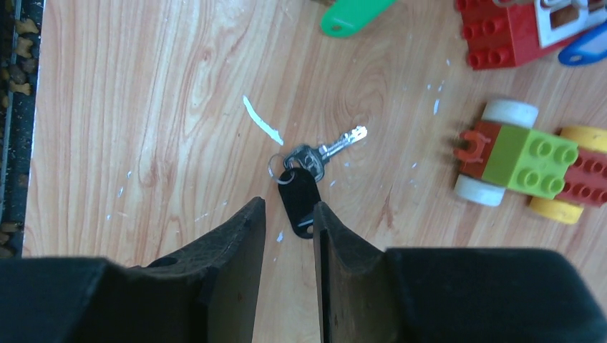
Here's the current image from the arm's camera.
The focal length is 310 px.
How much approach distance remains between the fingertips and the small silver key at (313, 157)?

1.5 inches.

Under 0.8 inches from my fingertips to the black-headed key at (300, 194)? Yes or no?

No.

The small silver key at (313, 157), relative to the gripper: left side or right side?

Right.

